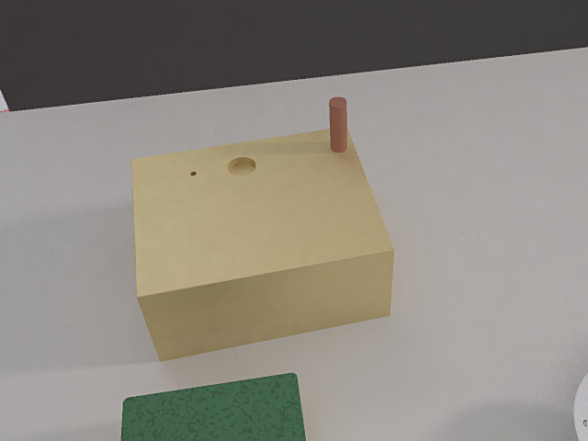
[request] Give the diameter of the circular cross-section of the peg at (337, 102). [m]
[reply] About 0.012 m
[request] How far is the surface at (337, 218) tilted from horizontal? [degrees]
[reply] About 0°
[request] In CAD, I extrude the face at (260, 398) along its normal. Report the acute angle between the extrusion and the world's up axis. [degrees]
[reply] About 0°
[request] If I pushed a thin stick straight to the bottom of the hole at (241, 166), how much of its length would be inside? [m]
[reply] About 0.007 m
